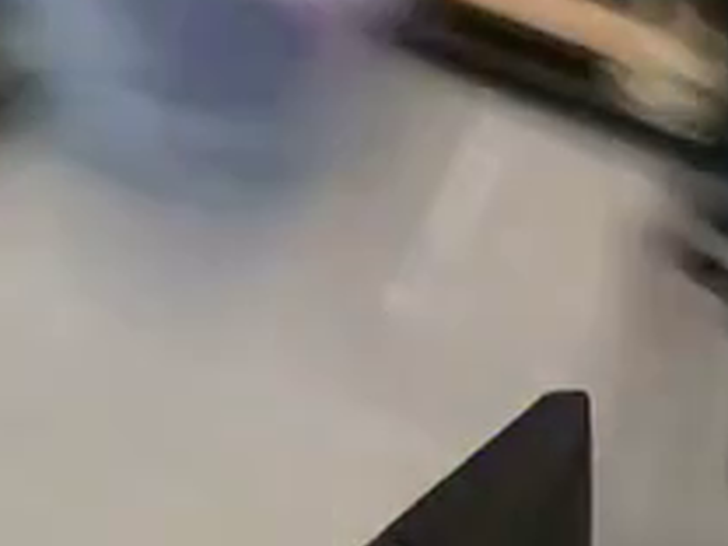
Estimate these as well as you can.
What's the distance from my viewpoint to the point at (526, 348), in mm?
553

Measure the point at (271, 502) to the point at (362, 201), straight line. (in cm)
20.5

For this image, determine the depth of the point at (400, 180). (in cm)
64.0

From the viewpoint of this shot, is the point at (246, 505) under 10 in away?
No.

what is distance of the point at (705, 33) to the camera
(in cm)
84.9

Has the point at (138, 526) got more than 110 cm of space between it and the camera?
No.

